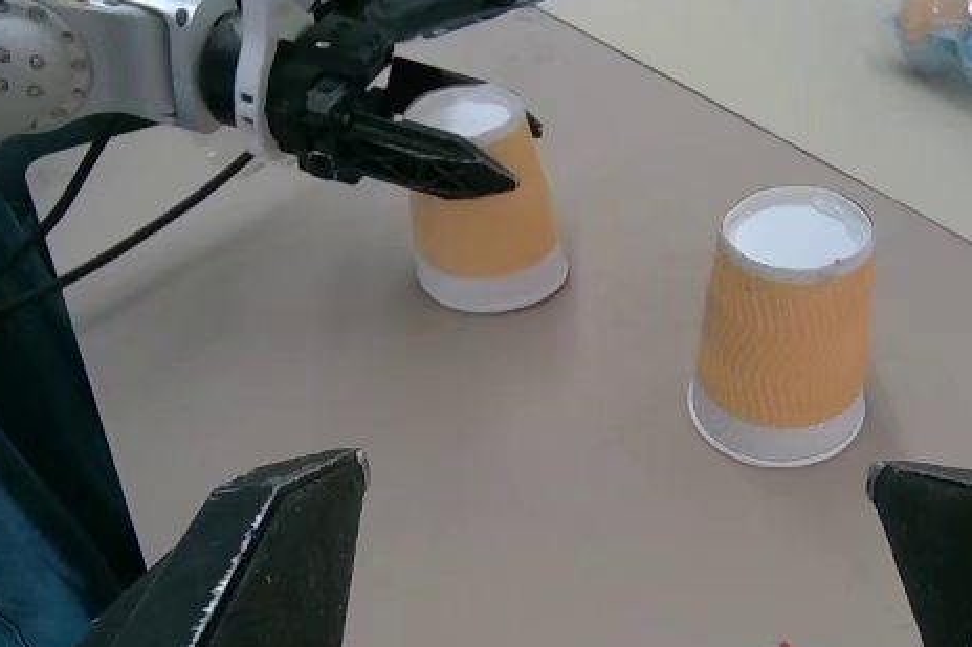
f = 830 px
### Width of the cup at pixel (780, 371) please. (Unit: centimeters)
It measures about 5.9 centimeters.

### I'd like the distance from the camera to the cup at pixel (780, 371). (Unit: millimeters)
I'd say 294 millimeters.

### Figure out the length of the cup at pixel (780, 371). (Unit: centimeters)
Probably 10.1 centimeters.

